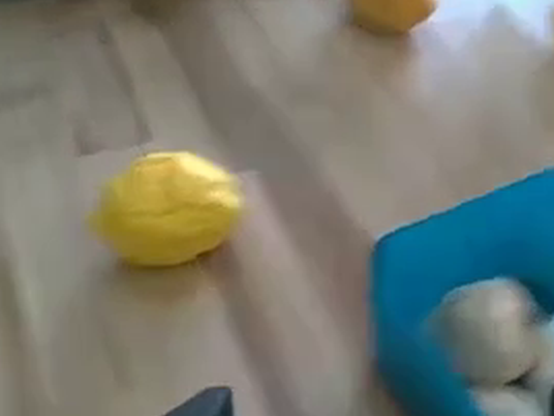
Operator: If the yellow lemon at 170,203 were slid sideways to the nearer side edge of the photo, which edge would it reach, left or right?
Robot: left
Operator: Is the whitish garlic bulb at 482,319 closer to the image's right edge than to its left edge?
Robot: yes
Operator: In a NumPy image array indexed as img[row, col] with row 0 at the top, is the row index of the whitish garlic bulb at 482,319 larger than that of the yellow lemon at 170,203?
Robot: yes
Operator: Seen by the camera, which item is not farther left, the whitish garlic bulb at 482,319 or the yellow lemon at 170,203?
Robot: the whitish garlic bulb
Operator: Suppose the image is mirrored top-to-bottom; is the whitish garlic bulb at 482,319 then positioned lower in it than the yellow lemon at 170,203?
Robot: no
